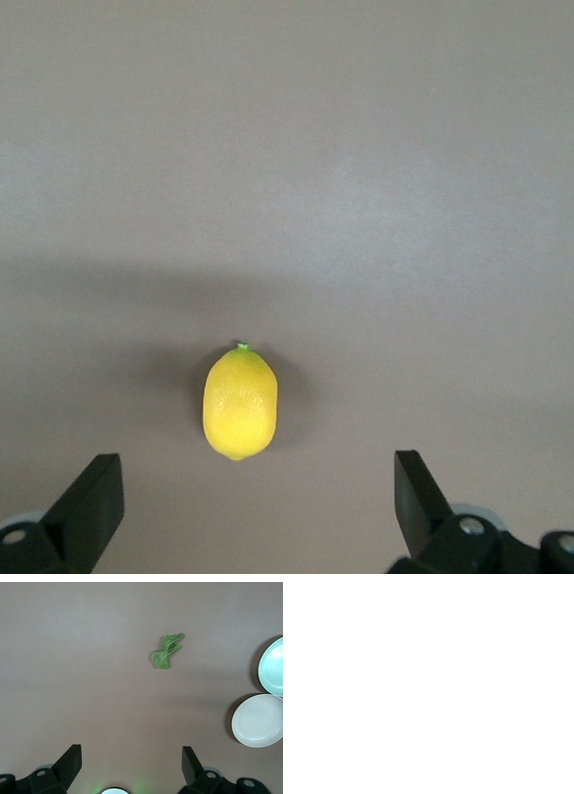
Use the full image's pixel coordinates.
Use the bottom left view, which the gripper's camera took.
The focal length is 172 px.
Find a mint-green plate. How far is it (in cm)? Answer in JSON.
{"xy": [271, 666], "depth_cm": 55.3}
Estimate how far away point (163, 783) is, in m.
0.69
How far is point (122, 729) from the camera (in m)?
0.63
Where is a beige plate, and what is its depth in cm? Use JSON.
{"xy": [258, 720], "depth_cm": 60.1}
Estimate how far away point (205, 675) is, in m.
0.57
